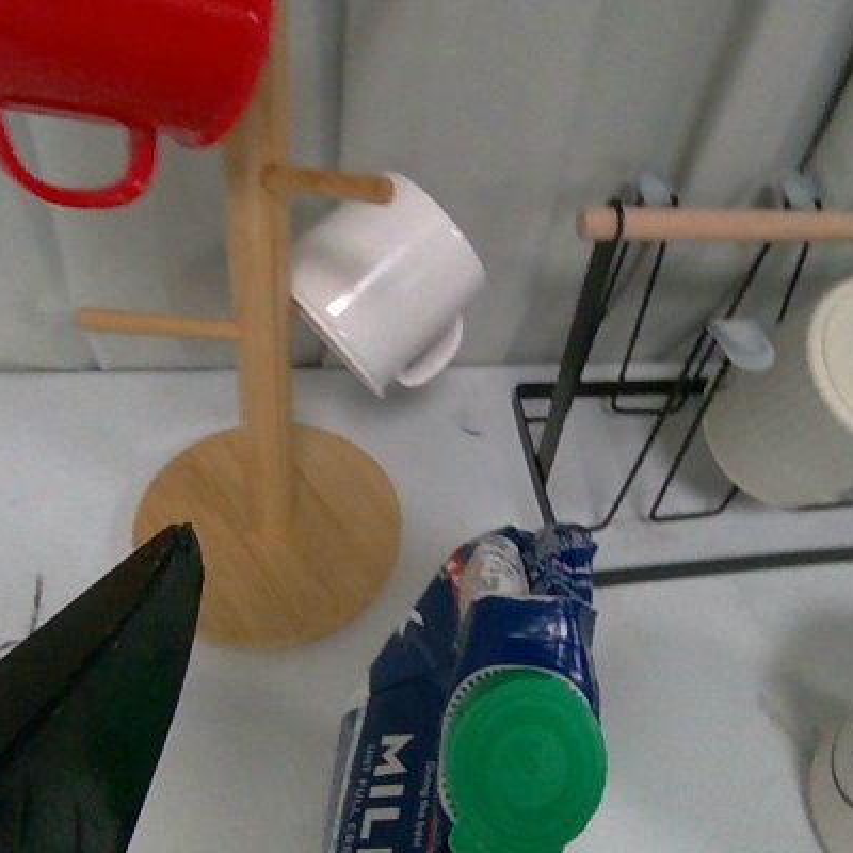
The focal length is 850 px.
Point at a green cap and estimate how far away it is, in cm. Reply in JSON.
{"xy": [525, 758], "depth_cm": 15.0}
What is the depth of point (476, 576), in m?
0.19
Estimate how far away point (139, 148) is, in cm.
23.2
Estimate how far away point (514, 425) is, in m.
0.49
